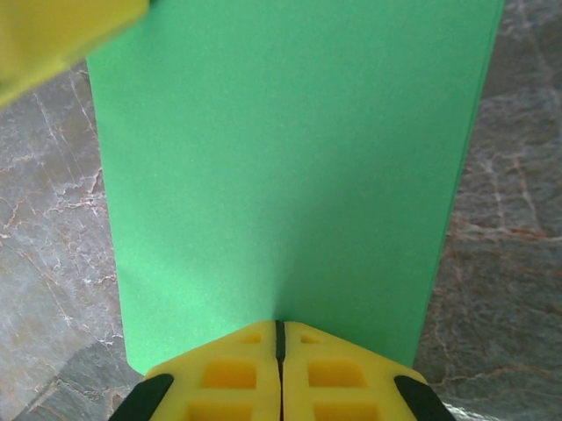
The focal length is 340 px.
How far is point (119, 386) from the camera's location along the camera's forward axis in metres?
0.16

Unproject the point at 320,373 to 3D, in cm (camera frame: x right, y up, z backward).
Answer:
(0.7, -3.4, -7.1)

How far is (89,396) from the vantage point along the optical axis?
0.591 feet

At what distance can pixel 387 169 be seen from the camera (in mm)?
63

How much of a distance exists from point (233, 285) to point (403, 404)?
5.2cm

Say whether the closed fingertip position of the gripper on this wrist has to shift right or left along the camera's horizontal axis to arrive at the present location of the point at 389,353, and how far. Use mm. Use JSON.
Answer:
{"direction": "right", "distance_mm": 24}

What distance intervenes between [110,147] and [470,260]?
9.6 cm

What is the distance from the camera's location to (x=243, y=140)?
0.08 metres

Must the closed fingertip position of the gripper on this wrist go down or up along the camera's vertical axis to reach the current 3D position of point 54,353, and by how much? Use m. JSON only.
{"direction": "down", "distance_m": 0.043}

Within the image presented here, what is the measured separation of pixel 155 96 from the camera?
0.08 metres

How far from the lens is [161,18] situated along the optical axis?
75 millimetres

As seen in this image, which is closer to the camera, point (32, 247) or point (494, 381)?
point (494, 381)

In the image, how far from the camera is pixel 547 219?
0.06 meters

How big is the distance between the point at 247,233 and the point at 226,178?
0.047 ft

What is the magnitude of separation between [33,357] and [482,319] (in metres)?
0.24

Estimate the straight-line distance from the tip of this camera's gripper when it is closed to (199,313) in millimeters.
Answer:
28

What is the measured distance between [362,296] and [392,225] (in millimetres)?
19

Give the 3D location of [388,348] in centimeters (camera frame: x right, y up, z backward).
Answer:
(2.4, -3.2, -7.7)

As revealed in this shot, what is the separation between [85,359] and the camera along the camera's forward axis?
0.17 m

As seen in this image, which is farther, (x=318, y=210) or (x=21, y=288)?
(x=21, y=288)

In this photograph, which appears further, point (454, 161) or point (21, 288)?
point (21, 288)

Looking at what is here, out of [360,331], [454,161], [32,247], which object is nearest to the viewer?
[454,161]

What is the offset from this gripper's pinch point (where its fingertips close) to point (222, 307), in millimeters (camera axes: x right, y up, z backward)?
(-18, 7, -5)

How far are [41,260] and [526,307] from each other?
0.17 metres

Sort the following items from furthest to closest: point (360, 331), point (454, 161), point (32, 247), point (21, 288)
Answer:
1. point (21, 288)
2. point (32, 247)
3. point (360, 331)
4. point (454, 161)

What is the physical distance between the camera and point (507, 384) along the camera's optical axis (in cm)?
6.8

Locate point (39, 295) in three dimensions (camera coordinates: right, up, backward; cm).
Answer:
(-11.9, -4.2, -16.5)
